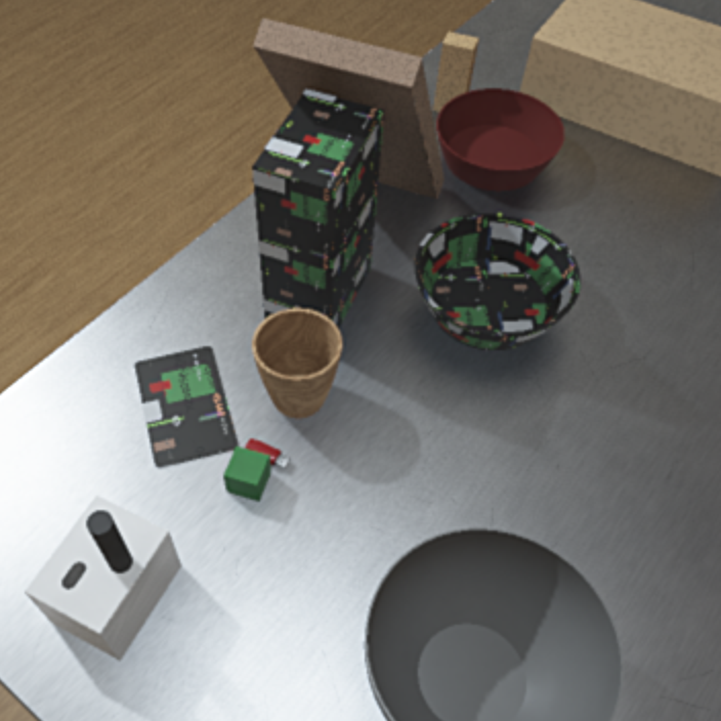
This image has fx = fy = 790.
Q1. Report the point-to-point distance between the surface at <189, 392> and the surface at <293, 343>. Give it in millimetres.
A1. 77

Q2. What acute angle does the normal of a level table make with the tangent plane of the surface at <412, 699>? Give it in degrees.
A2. 51

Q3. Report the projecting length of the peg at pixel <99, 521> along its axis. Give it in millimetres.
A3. 48

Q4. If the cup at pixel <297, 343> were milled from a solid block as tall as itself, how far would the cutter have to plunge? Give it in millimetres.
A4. 54

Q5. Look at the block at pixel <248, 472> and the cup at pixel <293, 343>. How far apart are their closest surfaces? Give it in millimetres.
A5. 37

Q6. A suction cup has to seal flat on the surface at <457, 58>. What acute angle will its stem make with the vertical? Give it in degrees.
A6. 89

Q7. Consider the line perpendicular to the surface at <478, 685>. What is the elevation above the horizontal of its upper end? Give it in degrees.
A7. 90

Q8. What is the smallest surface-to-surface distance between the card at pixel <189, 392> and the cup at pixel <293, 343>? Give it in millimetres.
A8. 28

